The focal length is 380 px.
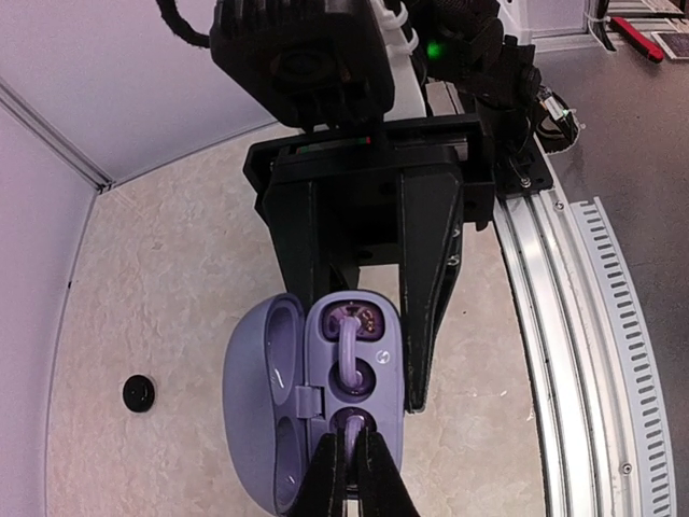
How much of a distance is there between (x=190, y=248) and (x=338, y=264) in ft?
1.403

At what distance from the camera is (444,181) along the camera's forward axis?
0.120 metres

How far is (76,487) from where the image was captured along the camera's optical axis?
392 mm

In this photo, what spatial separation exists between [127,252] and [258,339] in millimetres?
578

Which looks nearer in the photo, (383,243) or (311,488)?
(311,488)

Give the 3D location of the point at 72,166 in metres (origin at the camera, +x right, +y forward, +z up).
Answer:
(-0.583, 0.651, 0.198)

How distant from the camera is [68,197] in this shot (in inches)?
25.08

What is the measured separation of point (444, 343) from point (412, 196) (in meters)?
0.261

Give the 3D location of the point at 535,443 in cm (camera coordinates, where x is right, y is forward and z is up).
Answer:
(16.8, 28.1, -16.3)

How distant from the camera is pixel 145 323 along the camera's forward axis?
0.477m

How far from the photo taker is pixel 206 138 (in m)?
0.681

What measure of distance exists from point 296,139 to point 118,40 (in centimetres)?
55.6

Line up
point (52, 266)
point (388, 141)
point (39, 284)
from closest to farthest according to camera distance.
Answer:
point (388, 141) → point (39, 284) → point (52, 266)

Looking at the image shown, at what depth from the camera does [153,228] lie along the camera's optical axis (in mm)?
559

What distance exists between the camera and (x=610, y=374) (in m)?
0.281

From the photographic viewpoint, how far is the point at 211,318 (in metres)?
0.446

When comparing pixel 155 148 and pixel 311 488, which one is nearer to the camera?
pixel 311 488

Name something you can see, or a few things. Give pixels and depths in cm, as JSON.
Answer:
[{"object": "table", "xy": [162, 269], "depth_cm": 51.0}, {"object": "purple earbud", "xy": [351, 423], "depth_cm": 9.5}, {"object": "open charging case", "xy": [258, 399], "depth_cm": 8.7}]
